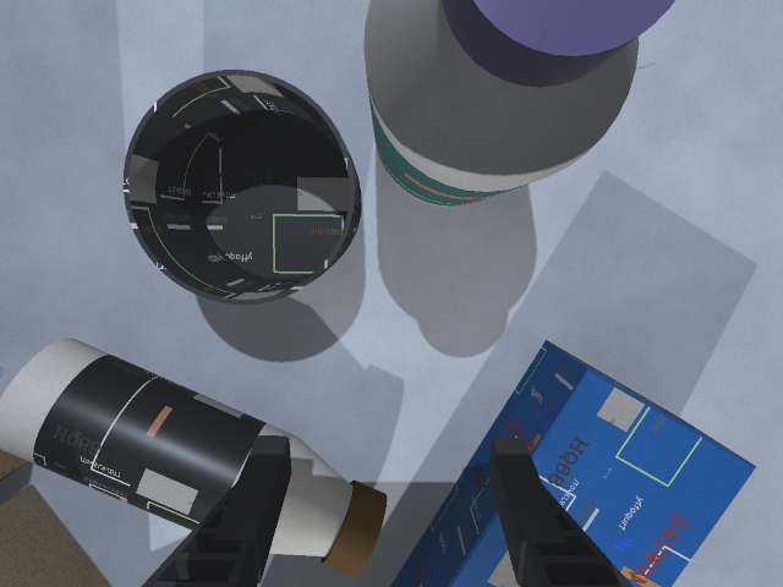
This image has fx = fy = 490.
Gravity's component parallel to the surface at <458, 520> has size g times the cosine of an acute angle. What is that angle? Approx. 0°
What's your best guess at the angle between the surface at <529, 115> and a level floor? Approx. 61°
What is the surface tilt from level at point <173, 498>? Approx. 8°
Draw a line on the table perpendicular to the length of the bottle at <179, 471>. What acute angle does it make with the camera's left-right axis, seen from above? Approx. 61°
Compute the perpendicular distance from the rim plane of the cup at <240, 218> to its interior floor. Approx. 5.0 centimetres
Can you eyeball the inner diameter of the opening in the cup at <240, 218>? Approx. 5.9 centimetres
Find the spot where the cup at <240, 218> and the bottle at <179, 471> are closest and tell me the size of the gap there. Approx. 4.5 centimetres
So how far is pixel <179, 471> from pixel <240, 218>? Approx. 8.9 centimetres
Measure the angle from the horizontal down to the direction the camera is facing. Approx. 83°
